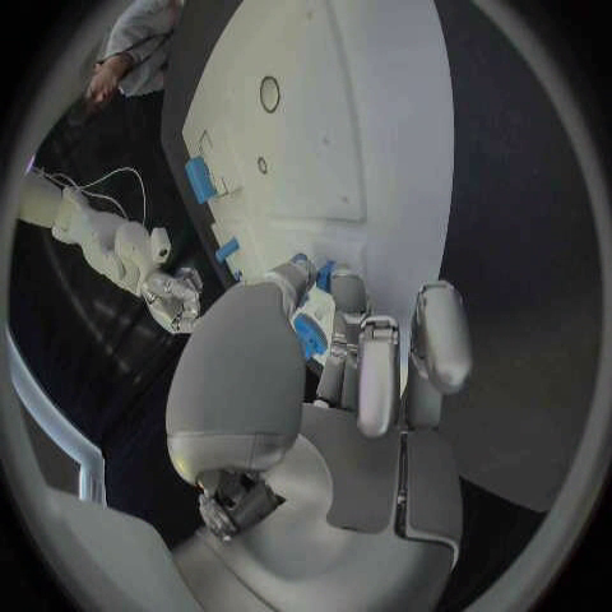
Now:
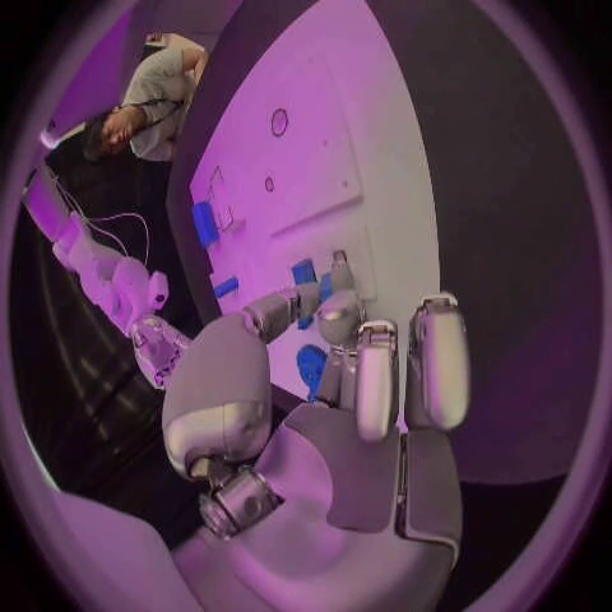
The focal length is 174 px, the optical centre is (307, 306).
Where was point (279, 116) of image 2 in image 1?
[270, 87]
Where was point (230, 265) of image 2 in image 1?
[229, 226]
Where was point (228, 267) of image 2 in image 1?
[228, 227]
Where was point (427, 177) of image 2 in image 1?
[444, 230]
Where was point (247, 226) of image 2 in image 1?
[243, 196]
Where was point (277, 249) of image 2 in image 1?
[274, 229]
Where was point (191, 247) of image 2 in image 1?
[191, 191]
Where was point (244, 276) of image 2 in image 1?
[244, 240]
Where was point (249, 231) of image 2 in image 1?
[245, 201]
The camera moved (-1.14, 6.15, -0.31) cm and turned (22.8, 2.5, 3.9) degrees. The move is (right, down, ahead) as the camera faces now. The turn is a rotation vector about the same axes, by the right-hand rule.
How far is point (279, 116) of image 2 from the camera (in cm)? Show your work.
Same point in image 1: (270, 87)
Lens distortion: too large to triangulate
Depth ≈ 12.2 cm
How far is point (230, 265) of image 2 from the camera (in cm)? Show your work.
Same point in image 1: (229, 226)
Lens distortion: too large to triangulate
Depth ≈ 26.8 cm
